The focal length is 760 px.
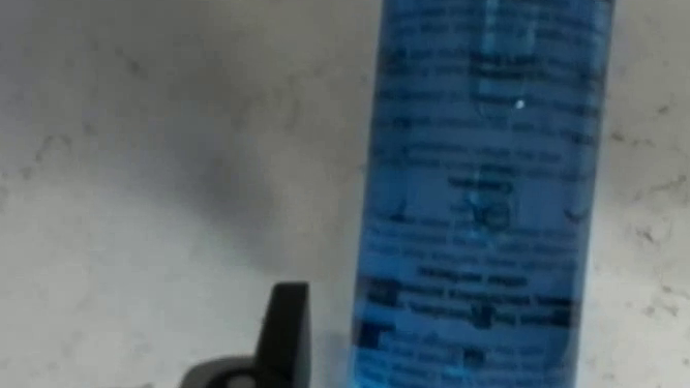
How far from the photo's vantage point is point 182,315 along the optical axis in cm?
18.4

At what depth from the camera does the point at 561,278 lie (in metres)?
0.138

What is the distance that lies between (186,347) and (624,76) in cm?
12.4

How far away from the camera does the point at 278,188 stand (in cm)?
18.3

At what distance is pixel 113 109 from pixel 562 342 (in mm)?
117

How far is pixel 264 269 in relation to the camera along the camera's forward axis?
7.23 inches

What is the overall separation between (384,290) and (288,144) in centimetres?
5.5

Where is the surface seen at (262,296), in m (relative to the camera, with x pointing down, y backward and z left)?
(0.025, -0.184, 0.020)

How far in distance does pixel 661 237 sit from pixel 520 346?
0.216ft

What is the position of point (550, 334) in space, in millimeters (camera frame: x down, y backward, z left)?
(26, -137, -38)

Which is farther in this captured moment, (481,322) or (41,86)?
(41,86)

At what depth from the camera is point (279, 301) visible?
0.144 metres

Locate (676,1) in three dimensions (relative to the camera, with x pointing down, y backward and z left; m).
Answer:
(-0.046, -0.180, -0.079)

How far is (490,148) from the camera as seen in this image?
0.440 ft

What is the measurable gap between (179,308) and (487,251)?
3.33 inches

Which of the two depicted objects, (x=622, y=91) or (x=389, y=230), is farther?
(x=622, y=91)

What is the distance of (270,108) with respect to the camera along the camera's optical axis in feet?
0.602

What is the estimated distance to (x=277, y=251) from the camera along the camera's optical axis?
18.3 centimetres

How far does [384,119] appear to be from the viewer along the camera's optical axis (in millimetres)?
147

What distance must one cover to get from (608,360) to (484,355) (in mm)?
62
